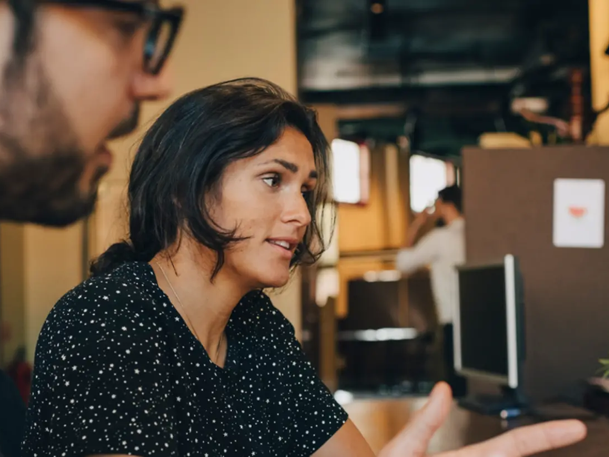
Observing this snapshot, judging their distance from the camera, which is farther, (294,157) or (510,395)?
(510,395)

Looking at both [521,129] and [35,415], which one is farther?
[521,129]

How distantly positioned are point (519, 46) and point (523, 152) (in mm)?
6392

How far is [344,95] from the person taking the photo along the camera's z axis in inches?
389

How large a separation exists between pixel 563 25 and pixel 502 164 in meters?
5.50

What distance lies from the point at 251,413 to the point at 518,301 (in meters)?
1.05

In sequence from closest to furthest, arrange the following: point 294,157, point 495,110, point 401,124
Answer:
point 294,157, point 495,110, point 401,124

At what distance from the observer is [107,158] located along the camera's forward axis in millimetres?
360

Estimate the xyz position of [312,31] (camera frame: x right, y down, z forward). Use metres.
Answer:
(0.07, -1.72, 7.91)

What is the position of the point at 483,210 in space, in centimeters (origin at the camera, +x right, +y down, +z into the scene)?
(50, -5, 258)

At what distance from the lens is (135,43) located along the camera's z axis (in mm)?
360

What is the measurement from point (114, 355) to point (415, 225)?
589 cm

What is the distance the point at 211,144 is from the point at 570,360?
161 centimetres

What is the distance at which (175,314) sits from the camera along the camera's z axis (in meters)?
1.09

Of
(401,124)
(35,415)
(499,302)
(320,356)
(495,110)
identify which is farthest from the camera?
(401,124)

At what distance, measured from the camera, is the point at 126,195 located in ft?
4.02

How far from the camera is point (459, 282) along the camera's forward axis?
247cm

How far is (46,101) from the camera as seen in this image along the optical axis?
33 centimetres

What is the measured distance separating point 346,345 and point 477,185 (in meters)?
4.96

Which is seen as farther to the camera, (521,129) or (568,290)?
(521,129)

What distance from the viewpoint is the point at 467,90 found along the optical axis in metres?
9.78

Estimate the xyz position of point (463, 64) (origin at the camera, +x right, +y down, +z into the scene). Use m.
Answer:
(1.60, -1.66, 9.20)

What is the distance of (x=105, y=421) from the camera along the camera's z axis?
85cm
